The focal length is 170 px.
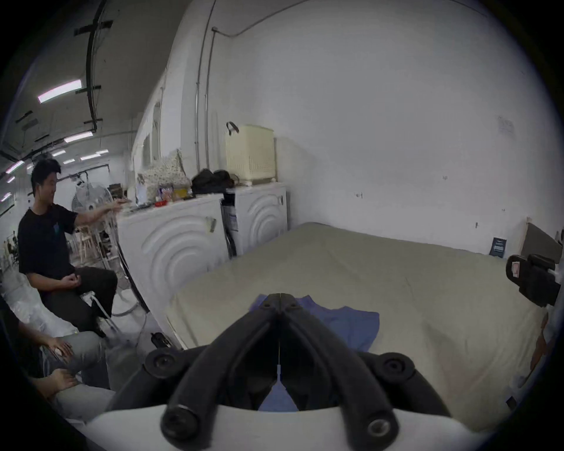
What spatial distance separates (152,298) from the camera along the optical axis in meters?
0.563

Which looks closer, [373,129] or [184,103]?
[373,129]

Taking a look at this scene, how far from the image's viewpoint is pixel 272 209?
1.245m

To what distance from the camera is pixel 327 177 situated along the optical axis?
1.253 meters

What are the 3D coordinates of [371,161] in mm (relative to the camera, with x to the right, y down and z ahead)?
(633, -462, 1015)

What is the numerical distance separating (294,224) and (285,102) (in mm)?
1165

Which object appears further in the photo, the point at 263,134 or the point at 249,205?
the point at 263,134

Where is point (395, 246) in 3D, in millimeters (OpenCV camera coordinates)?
(705, 128, 878)

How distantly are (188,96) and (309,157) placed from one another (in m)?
1.434

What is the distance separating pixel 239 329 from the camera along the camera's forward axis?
71 millimetres

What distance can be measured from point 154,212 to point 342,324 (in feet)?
2.658

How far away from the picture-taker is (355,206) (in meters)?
1.181

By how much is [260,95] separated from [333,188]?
1231 mm

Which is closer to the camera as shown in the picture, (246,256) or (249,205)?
(246,256)

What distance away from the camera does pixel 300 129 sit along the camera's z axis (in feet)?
4.133

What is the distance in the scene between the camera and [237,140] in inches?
44.81

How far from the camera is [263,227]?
1179 mm

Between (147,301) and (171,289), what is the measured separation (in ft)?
0.472

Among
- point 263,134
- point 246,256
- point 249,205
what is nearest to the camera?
point 246,256

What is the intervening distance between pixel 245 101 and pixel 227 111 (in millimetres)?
268

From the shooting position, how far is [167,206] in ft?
2.031

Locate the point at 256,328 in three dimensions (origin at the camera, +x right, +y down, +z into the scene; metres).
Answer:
(-0.013, 0.051, 0.074)

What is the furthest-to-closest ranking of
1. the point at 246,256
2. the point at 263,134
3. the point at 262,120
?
the point at 262,120, the point at 263,134, the point at 246,256
